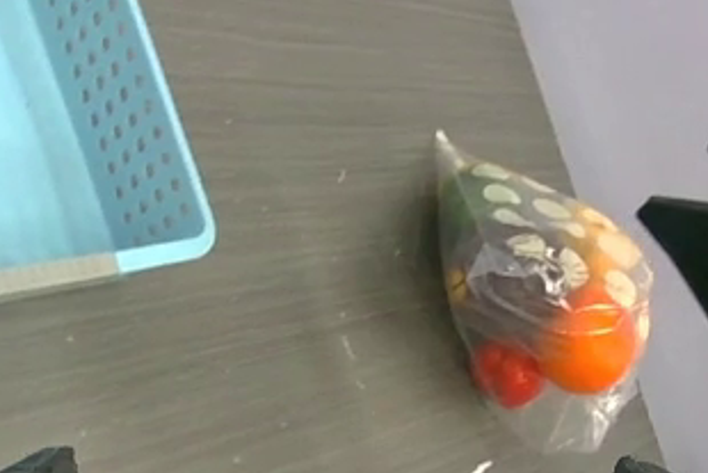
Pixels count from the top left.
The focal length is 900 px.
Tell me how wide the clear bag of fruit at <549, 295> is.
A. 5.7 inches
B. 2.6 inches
A. 5.7 inches

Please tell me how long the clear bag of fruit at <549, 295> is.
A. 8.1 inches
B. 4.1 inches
A. 8.1 inches

